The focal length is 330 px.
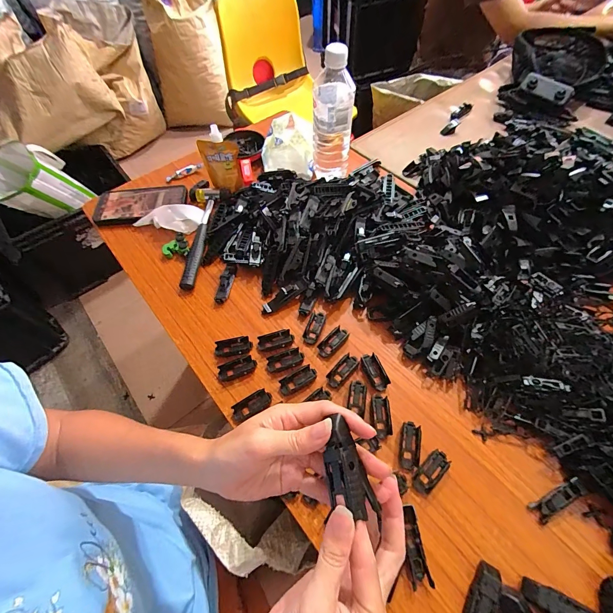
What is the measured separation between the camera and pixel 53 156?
1.051 metres

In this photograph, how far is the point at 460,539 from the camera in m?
0.332

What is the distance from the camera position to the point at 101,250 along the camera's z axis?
1.515 m

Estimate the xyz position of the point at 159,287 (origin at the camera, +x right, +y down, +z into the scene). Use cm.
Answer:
(-23.2, -3.0, 51.7)

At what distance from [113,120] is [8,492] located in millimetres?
1372

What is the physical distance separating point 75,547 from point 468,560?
352mm

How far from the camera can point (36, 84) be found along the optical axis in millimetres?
1066

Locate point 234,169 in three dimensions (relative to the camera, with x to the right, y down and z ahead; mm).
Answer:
(-131, -250, 595)

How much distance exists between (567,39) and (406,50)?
0.768 metres

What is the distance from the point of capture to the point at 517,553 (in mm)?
323

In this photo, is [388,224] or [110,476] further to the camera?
[388,224]

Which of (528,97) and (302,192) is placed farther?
(528,97)

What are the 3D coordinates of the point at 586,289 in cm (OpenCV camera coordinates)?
(40.4, -2.4, 47.1)

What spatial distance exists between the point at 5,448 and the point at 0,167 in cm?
119.3

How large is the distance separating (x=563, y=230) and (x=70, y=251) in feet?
5.865

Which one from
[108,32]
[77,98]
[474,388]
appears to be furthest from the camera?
[108,32]

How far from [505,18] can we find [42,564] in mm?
1528

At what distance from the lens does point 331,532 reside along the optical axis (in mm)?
201

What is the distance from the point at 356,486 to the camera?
212 millimetres

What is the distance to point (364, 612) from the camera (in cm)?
19.0

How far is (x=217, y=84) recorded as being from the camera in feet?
6.042

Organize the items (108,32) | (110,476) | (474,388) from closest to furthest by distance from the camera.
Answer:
(110,476) < (474,388) < (108,32)

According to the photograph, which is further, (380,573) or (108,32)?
(108,32)
